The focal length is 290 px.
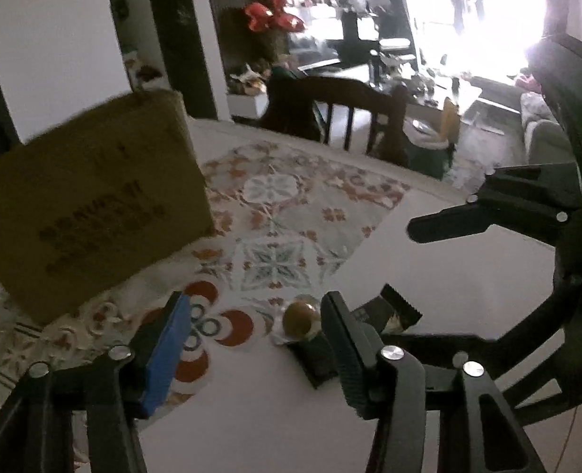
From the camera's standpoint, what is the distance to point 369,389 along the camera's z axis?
7.2 centimetres

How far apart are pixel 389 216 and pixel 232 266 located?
0.173 m

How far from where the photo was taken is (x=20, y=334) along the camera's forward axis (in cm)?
19.5

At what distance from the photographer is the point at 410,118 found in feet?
5.535

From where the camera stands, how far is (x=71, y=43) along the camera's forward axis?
2.558ft

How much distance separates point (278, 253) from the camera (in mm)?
274

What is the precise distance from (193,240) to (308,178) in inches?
6.61

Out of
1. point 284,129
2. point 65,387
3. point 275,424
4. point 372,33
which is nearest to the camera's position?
point 65,387

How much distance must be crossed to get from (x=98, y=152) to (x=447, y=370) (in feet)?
0.820

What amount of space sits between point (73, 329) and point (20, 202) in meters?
0.130

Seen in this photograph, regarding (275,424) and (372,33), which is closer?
(275,424)

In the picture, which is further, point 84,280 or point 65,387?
point 84,280

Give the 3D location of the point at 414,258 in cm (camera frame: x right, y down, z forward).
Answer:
(11.6, 2.1, 25.3)

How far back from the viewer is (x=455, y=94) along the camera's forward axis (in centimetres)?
193.5

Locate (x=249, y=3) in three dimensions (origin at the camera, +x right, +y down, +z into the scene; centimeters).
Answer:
(-30.3, -212.1, 201.1)

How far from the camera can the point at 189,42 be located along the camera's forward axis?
230.0 cm

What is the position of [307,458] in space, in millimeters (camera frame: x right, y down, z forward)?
(15, 133, 137)

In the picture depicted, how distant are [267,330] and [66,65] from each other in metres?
1.383

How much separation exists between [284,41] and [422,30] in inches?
110.33

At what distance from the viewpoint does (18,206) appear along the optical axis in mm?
150

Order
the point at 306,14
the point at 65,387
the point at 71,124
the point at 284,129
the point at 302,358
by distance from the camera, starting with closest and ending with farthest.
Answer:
the point at 65,387, the point at 302,358, the point at 71,124, the point at 284,129, the point at 306,14

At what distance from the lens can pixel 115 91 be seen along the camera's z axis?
1062 mm

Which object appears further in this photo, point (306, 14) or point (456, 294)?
point (306, 14)
